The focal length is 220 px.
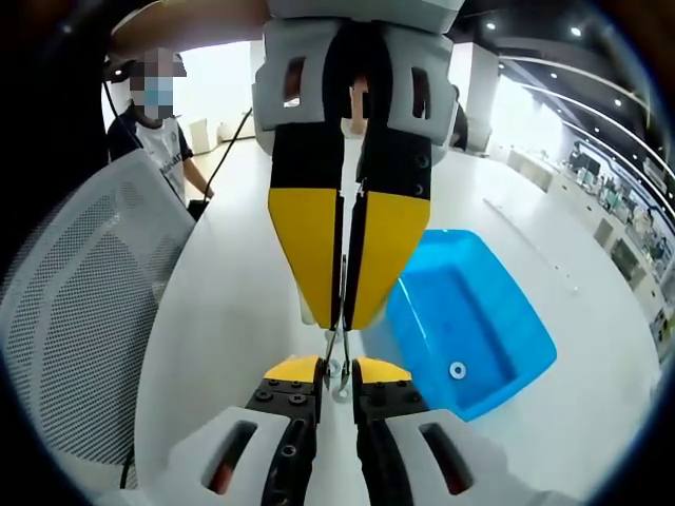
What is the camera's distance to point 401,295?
0.163 m

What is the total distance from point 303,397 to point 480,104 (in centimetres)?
429.1

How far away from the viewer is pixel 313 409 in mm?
62

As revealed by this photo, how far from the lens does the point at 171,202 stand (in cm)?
24.9

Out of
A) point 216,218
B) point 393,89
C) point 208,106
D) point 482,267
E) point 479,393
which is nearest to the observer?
point 393,89

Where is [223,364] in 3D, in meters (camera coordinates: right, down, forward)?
(-0.094, 0.086, 0.147)

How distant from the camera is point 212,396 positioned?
4.91 inches

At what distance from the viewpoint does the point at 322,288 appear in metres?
0.070

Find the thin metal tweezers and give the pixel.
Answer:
(345, 344)

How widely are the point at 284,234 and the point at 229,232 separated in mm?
252

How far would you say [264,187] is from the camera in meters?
0.387

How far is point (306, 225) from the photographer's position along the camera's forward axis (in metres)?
0.065

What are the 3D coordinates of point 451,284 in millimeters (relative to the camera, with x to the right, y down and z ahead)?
(124, 29, 223)

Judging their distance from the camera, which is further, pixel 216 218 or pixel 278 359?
pixel 216 218

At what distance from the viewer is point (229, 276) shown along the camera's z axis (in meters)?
0.218

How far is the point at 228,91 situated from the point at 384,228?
4.535m

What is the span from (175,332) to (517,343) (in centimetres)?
31.6

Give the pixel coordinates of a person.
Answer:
(159, 138)

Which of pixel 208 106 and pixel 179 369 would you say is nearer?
pixel 179 369
